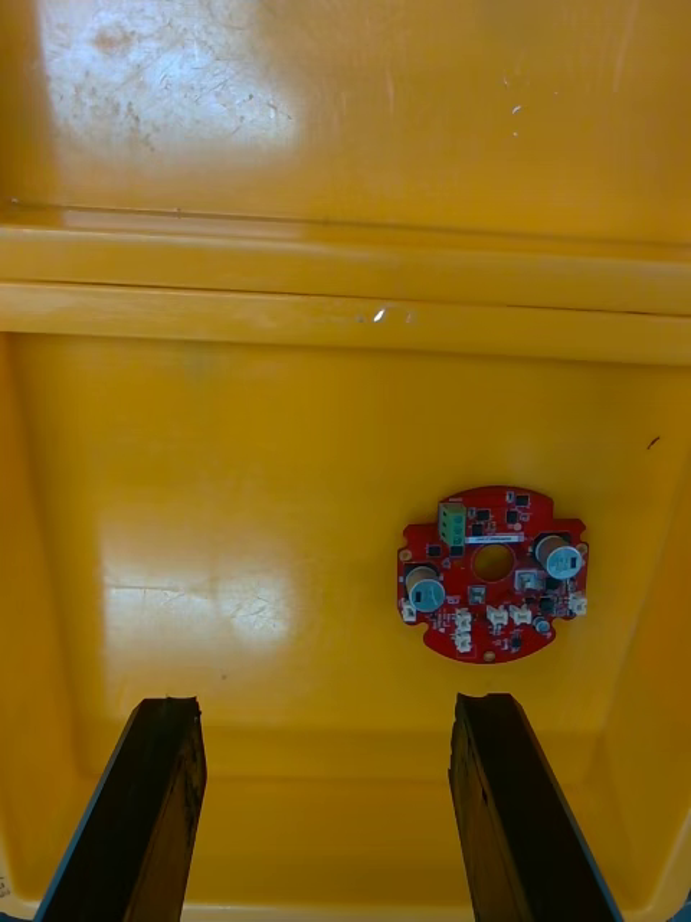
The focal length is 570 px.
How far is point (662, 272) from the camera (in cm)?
16.5
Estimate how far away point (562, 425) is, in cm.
25.0
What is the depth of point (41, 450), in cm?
25.2
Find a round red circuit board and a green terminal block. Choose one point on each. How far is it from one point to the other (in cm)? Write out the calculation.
Round red circuit board: at (485, 574), depth: about 27.2 cm
Green terminal block: at (452, 520), depth: about 25.4 cm
Offset in the image plane: about 3.4 cm
Depth offset = 27.2 - 25.4 = 1.8 cm
Total distance = sqrt(offset in the image plane^2 + depth offset^2) = sqrt(3.4^2 + 1.8^2) = 3.8 cm
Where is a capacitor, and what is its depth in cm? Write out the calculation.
Position in the image: (554, 555)
Opposite edges: (540, 539), (575, 575)
Span in the image = sqrt((575 - 540)^2 + (575 - 539)^2) = 50 px
Physical span: about 2.1 cm
Distance = focal length * physical span / span in the image = 570 * 2.1 / 50 = 23.9 cm
